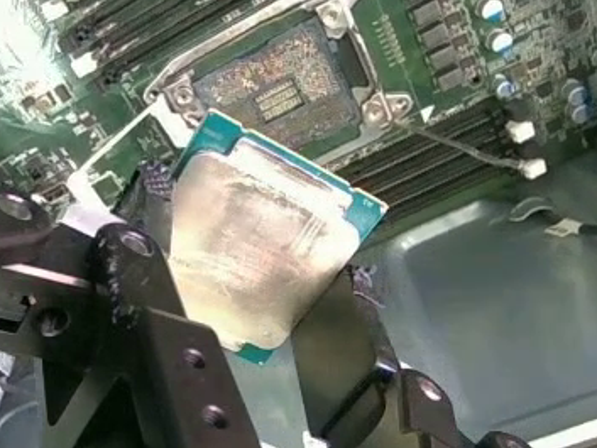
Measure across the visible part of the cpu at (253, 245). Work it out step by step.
Actual span: about 3.9 cm
Endpoints: (169, 197), (325, 286)
Span in pixels = sqrt((325 - 169)^2 + (286 - 197)^2) = 180 px
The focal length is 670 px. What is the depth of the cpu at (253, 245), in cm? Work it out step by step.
Depth = focal length * actual span / span in pixels = 670 * 3.9 / 180 = 14.5 cm
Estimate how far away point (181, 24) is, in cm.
27.5
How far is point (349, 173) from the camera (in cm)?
31.4
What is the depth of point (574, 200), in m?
0.29
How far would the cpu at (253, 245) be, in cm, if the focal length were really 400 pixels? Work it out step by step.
Depth = focal length * actual span / span in pixels = 400 * 3.9 / 180 = 8.7 cm
